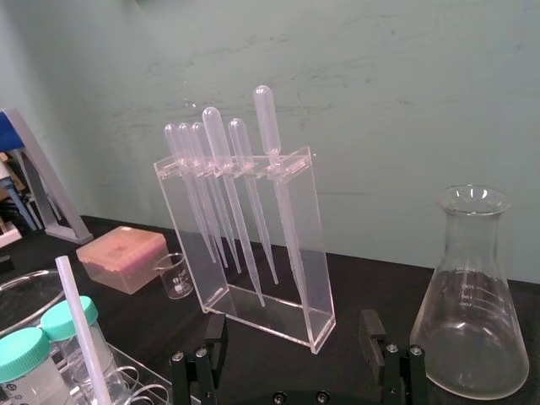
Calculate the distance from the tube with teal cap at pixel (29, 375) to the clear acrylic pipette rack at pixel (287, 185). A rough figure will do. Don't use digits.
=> Twenty-one centimetres
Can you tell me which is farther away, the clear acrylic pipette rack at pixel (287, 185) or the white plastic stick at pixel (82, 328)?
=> The clear acrylic pipette rack
